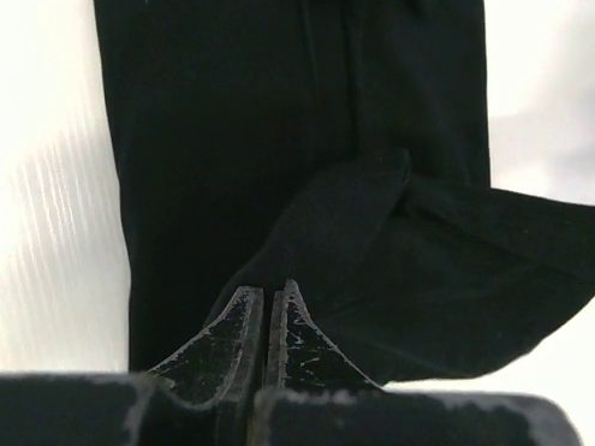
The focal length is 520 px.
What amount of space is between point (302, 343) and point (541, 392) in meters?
0.382

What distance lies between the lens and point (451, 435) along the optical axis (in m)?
0.032

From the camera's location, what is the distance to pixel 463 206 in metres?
0.260

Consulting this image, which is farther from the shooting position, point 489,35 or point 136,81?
point 489,35

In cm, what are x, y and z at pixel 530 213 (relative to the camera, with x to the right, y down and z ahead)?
(11.5, -0.5, 25.6)

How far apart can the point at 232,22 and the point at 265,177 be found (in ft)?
0.262

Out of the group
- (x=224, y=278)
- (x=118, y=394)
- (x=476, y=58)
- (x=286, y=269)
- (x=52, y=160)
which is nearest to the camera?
(x=118, y=394)

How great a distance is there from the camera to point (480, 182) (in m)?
0.349

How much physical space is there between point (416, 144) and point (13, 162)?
0.218 meters

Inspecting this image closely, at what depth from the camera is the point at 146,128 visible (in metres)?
0.245

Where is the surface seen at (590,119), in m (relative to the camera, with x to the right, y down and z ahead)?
(0.239, -0.084, 0.422)

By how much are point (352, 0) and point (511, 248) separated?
6.41 inches

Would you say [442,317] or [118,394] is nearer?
[118,394]

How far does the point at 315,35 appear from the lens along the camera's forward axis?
0.942 ft

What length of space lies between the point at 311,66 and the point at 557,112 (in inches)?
8.83

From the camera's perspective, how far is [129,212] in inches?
9.61

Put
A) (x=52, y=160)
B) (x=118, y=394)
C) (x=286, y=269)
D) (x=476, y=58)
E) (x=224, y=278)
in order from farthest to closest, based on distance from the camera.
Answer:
(x=476, y=58) → (x=224, y=278) → (x=52, y=160) → (x=286, y=269) → (x=118, y=394)

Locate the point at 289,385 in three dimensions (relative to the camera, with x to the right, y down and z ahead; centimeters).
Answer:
(-0.1, 2.4, 7.5)

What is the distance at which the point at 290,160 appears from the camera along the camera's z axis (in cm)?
28.2

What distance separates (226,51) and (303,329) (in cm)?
19.7

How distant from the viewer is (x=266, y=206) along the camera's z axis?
27.6 cm

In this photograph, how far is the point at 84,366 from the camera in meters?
0.244

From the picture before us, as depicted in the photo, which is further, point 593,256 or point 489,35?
point 489,35
